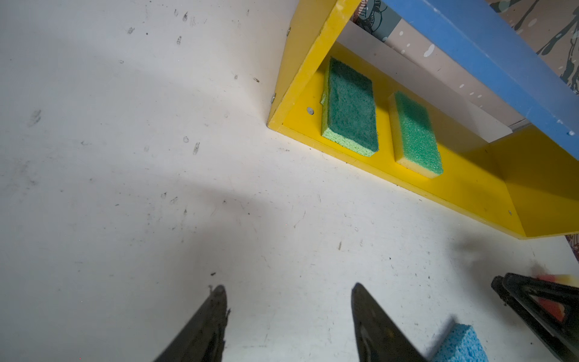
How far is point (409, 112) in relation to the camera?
0.299m

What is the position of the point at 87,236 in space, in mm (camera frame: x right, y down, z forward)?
(-123, 34, 124)

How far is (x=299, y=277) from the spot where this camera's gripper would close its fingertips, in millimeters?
82

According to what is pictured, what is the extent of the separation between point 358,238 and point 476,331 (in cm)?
18.8

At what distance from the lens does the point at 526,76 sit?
0.169 m

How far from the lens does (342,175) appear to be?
23.8 cm

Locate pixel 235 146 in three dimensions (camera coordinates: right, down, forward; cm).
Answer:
(-4.9, -2.7, 19.1)

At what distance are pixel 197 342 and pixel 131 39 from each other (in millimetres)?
236

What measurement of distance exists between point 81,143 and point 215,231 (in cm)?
10.7

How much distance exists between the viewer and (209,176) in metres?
0.170

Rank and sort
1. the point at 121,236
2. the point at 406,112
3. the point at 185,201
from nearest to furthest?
the point at 121,236 < the point at 185,201 < the point at 406,112

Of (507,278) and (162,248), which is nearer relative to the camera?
(162,248)

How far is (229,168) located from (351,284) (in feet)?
0.494

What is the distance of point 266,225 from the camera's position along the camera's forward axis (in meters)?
0.176

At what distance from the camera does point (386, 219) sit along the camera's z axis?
24.3 cm

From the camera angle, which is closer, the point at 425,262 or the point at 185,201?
the point at 185,201

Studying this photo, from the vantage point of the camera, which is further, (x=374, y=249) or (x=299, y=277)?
(x=374, y=249)

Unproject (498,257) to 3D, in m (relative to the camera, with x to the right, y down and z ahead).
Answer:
(0.334, 0.120, 0.322)

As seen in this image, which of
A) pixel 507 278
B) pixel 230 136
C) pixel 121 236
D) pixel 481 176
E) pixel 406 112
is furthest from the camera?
pixel 481 176

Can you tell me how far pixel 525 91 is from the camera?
14.8 centimetres

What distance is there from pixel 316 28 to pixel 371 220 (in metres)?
0.185

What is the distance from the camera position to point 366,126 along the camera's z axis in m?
0.242

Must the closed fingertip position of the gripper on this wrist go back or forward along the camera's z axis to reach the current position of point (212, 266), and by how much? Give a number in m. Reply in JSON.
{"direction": "forward", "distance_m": 0.052}

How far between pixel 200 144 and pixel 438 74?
63.5cm

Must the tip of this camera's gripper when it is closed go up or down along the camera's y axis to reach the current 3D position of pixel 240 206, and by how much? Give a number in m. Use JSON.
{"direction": "up", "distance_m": 0.027}

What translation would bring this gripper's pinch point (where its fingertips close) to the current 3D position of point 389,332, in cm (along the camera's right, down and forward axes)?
(3.3, -0.3, -2.9)

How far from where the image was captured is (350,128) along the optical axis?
225 mm
